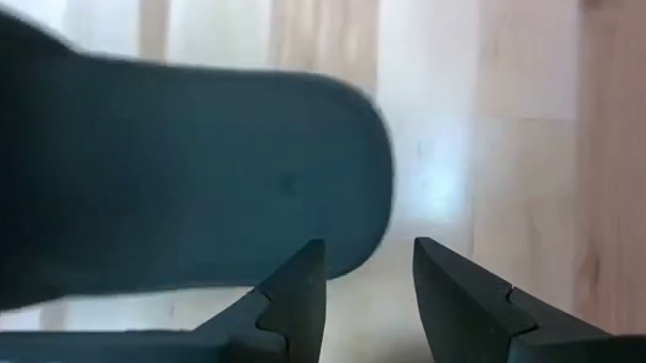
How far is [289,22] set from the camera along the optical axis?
169 mm

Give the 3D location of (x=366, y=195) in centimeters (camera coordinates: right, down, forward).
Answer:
(1.5, 0.5, 13.6)

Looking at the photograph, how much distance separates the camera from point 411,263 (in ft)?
0.529

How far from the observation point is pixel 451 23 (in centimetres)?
16.8

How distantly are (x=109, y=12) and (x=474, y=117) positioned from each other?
0.528ft

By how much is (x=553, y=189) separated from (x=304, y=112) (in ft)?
0.360

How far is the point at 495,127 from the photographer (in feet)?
0.541

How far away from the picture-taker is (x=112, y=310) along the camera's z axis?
16.1 centimetres

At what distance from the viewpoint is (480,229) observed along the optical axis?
162mm

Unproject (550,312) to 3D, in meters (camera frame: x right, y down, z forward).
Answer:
(0.038, 0.022, 0.064)

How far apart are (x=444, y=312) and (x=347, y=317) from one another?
84mm

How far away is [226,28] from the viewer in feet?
0.553

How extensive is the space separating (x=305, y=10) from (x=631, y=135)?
0.490 feet

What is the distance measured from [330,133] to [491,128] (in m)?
0.074

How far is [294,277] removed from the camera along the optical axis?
78mm

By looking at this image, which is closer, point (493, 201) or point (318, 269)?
point (318, 269)

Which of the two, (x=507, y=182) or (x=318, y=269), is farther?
(x=507, y=182)

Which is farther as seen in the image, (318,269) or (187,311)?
(187,311)

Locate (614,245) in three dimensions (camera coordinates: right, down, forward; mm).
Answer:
(122, 27, 161)

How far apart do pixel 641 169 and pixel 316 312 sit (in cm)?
16.3

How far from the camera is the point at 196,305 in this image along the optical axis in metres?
0.161
